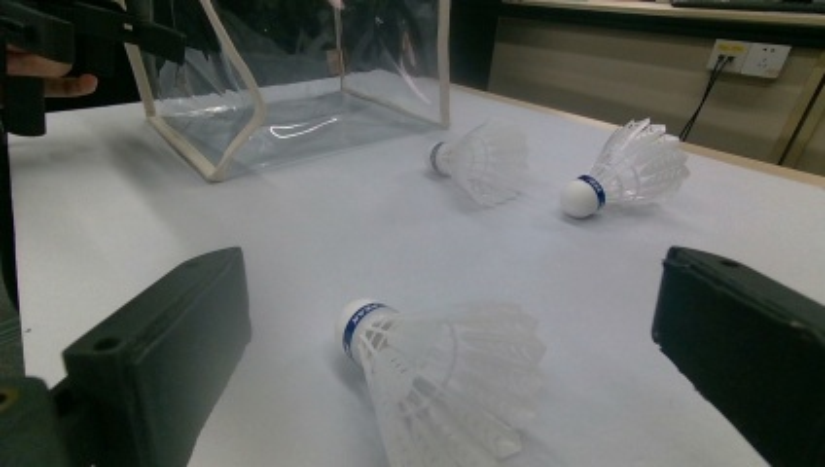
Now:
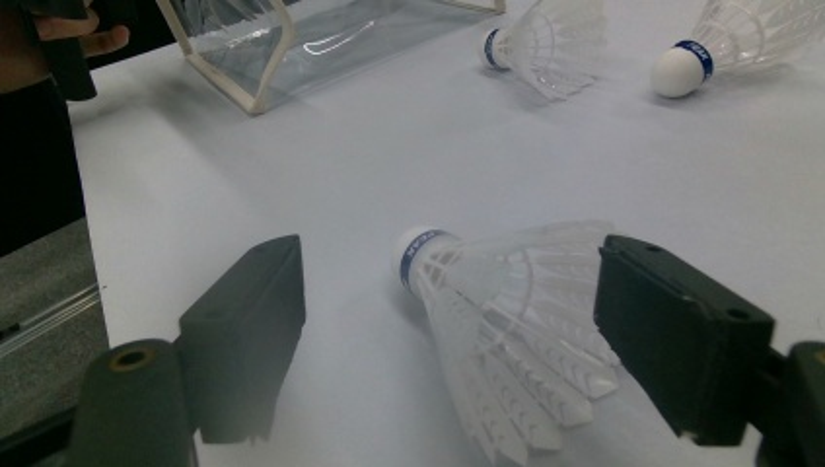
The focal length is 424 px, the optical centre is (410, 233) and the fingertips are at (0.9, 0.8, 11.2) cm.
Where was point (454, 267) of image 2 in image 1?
[395, 332]
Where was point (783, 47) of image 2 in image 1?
[652, 191]
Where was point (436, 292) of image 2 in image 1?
[377, 353]
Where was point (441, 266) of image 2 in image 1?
[383, 332]
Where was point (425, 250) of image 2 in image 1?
[367, 319]
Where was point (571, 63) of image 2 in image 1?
[499, 178]
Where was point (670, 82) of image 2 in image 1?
[574, 206]
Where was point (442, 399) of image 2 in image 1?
[371, 456]
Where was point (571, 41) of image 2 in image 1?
[500, 162]
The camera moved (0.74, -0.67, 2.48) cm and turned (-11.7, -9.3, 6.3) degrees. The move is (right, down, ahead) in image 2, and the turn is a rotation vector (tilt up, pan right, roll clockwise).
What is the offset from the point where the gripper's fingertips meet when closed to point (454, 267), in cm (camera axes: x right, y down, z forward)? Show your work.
Match in image 1: (395, 332)
Lens distortion: small
Corrected for the turn = (395, 332) rotated by (11.7, 9.3, -6.3) degrees = (470, 241)
Disparity in y = 241 - 267 = -26 px
Pixels from centre = 241 - 233 = 8 px
Depth = (focal length * move down - pixels from centre * move ahead) / disparity = (424 * (-0.67) - 8 * 2.48) / (-26) = (-284.08 - 19.84) / (-26) = -303.92 / (-26) = 11.7 cm
Right of the camera = (x - centre x) * depth / focal length = (454 - 410) * 11.7 / 424 = 1.2 cm
Down from the camera = (y - centre y) * depth / focal length = (267 - 233) * 11.7 / 424 = 0.9 cm
Offset = (right, down, depth) - fingertips = (1.2, 0.9, 11.7) - (0.9, 0.8, 11.2) = (0.3, 0.1, 0.5) cm
Between the fingers? yes
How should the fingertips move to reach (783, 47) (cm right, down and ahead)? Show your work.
Match in image 1: (652, 191)
Lens distortion: small
Corrected for the turn = (652, 191) rotated by (11.7, 9.3, -6.3) degrees = (758, 54)
Disparity in x = 758 - 783 = -25 px
Pixels from centre = 758 - 410 = 348 px
Depth = (focal length * move right - pixels from centre * move ahead) / disparity = (424 * 0.74 - 348 * 2.48) / (-25) = (313.76 - 863.04) / (-25) = -549.28 / (-25) = 22.0 cm
Right of the camera ~ 19.5 cm
Down from the camera ~ -9.8 cm
Offset = (right, down, depth) - fingertips = (19.5, -9.8, 22.0) - (0.9, 0.8, 11.2) = (18.6, -10.6, 10.8) cm
Between the fingers? no
